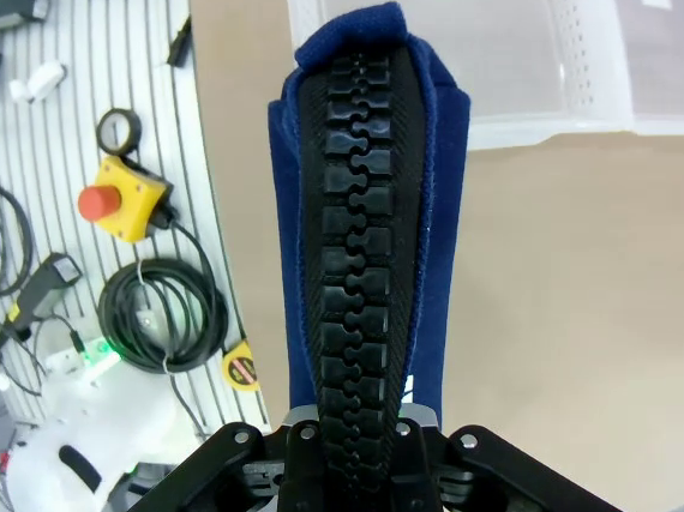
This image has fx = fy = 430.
The distance from the camera to the surface at x=298, y=485 is 85 mm.
The straight-line distance between the surface at x=402, y=353 and the surface at x=285, y=369 is 311 mm.
The nearer to the camera, of the surface at x=285, y=369 and the surface at x=475, y=474, is the surface at x=475, y=474.
The distance between the lens and the surface at x=217, y=295 is 509 mm.
